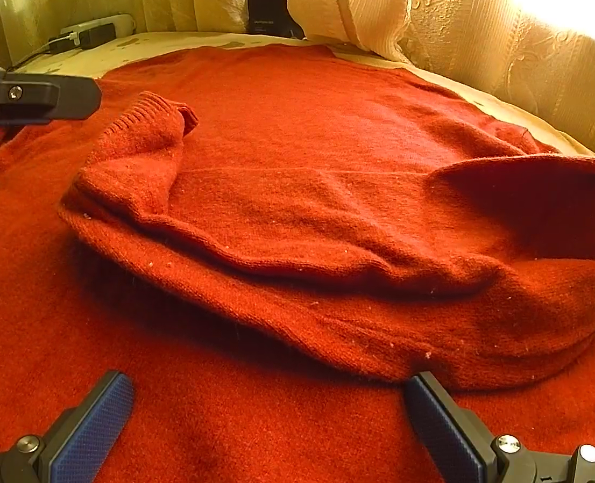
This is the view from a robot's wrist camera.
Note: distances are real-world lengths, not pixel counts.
The vector from the point at column 350, row 431 to the point at column 290, row 338 has a length of four centimetres.
The range from the camera to the point at column 217, row 56 is thirty-two centimetres.
The point at column 290, row 338 appears at a camera distance of eleven centimetres.
The point at column 96, row 236 lies at roughly eleven centimetres from the camera.
Measured from the camera, the point at column 124, row 166 is thirteen centimetres away.
Comparing the point at column 331, row 284 with the point at column 350, row 431, the nearer to the camera is the point at column 350, row 431.
The camera's distance to the point at column 493, row 319 comes out to eleven centimetres.
